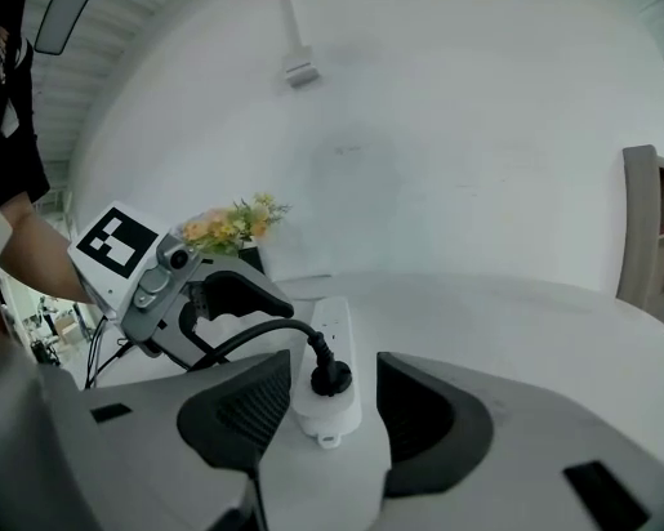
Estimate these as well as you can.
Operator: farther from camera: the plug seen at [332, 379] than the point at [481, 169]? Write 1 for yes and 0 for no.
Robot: 0
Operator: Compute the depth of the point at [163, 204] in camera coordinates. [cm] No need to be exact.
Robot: I'd say 66 centimetres.
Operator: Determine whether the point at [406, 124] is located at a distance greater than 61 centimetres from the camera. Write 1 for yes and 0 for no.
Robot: 0
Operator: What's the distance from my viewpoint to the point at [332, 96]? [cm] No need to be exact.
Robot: It's roughly 40 centimetres from the lens.
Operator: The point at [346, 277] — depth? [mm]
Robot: Maybe 535 millimetres.
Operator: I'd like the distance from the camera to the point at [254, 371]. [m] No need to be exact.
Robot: Approximately 0.08 metres.
